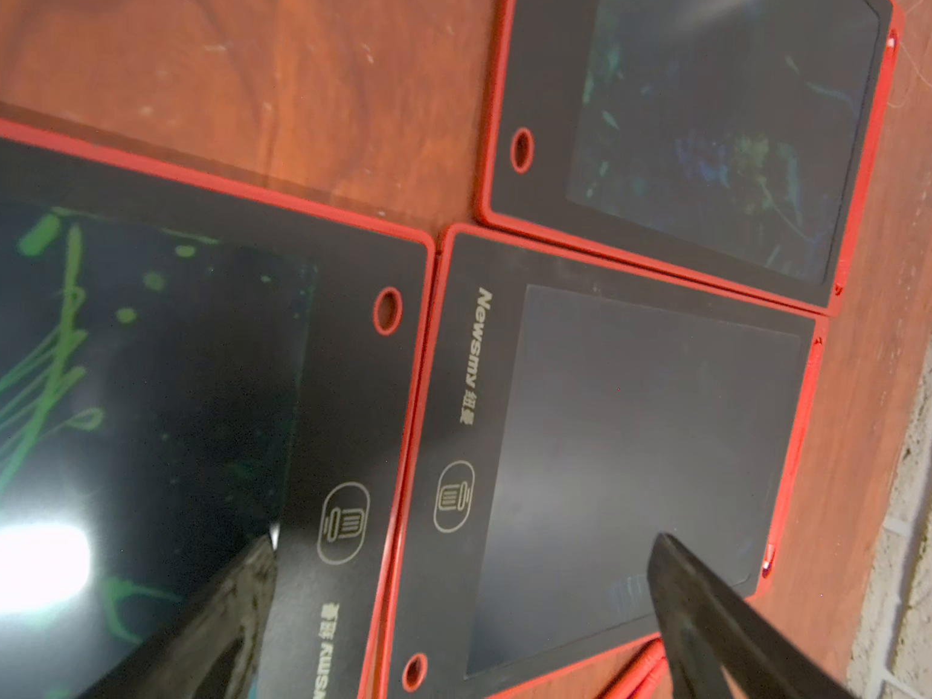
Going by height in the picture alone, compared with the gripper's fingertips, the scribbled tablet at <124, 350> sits higher.
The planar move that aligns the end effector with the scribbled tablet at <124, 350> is 2.7 in to the left and 2.0 in up.
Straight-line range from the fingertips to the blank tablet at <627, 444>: 3.4 in.
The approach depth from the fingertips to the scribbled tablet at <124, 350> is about 0.2 in.
